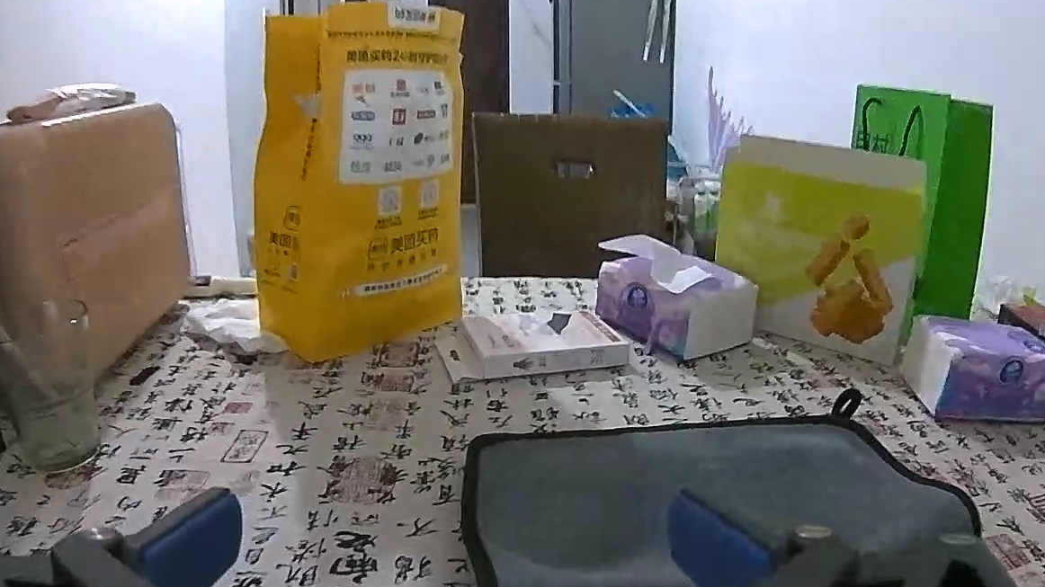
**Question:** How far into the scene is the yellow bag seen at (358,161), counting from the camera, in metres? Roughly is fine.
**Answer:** 0.54 metres

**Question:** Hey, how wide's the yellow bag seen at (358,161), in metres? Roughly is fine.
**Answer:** 0.19 metres

